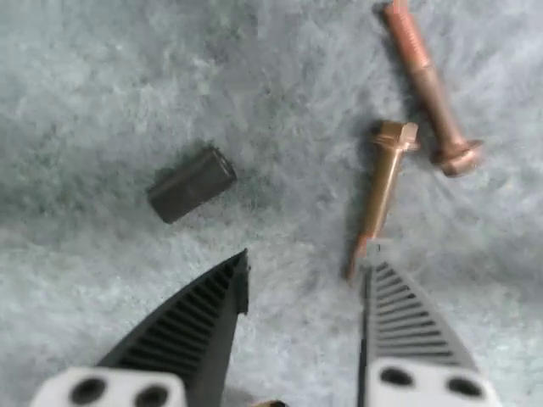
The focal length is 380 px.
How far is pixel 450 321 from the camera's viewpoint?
18.1 cm

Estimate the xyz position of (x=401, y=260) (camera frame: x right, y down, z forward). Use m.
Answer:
(0.059, 0.027, 0.175)

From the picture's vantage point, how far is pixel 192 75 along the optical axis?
16.0 cm

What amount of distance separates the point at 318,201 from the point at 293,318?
0.188 feet

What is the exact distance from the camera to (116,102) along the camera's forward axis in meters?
0.162

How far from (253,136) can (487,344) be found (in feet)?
0.484

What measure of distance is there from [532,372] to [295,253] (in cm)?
13.0

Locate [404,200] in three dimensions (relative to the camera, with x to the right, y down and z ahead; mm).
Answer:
(59, -1, 170)

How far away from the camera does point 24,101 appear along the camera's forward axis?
0.530 ft

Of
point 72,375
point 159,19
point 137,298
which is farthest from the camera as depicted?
point 137,298

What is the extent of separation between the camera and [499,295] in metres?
0.178

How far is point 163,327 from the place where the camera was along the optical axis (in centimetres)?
9.4

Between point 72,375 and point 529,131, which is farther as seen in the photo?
point 529,131

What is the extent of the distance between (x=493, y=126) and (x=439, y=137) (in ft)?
0.085

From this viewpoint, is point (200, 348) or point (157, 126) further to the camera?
point (157, 126)

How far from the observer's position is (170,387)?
2.82 inches

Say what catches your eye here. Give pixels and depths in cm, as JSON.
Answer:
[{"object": "loose sleeve", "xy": [191, 184], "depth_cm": 15.6}]

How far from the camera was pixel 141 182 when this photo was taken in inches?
6.64
